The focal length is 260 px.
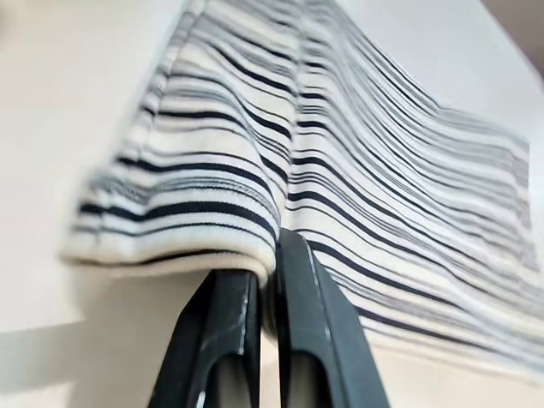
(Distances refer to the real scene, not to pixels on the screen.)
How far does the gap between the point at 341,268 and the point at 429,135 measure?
18.3 centimetres

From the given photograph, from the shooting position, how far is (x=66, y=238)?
0.290 ft

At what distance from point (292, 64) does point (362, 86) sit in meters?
0.072

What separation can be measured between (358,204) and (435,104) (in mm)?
183

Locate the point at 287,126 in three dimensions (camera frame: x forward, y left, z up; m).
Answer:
(0.150, -0.009, 0.044)

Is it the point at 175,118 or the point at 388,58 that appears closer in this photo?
the point at 175,118

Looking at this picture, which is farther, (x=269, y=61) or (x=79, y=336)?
(x=269, y=61)

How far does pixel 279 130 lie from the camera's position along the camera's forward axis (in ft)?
0.475

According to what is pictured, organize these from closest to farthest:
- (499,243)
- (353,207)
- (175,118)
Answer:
1. (175,118)
2. (353,207)
3. (499,243)

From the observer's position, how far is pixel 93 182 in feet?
0.309

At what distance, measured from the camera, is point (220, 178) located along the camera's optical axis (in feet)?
0.272

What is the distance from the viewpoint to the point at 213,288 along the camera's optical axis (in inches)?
2.49

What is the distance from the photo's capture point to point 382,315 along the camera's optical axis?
13.0 cm

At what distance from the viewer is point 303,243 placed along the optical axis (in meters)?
0.073

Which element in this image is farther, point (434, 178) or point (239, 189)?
point (434, 178)

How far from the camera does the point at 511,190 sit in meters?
0.267

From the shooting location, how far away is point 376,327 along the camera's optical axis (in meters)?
0.126

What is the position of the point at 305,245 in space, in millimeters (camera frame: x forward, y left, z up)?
(72, -9, -12)

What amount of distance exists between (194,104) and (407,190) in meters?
0.158

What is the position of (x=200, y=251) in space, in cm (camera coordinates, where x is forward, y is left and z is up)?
(6.9, 1.9, -1.3)

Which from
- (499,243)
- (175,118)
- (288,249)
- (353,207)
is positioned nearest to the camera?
(288,249)

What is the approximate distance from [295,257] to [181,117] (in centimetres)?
7.8

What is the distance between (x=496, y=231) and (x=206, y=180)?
0.851ft
